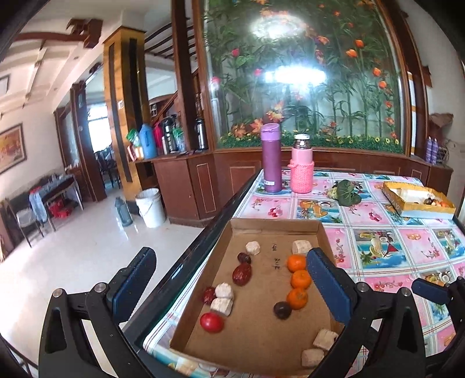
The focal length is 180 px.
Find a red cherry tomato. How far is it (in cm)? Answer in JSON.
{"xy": [212, 323], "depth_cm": 18.5}
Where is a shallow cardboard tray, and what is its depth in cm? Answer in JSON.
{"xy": [257, 343], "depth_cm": 17.2}
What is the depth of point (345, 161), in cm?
118.2
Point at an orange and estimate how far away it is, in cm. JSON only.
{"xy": [298, 297], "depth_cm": 20.5}
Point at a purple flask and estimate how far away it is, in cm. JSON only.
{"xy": [270, 134], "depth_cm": 51.5}
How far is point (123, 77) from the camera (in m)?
1.433
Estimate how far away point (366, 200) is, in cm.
45.1
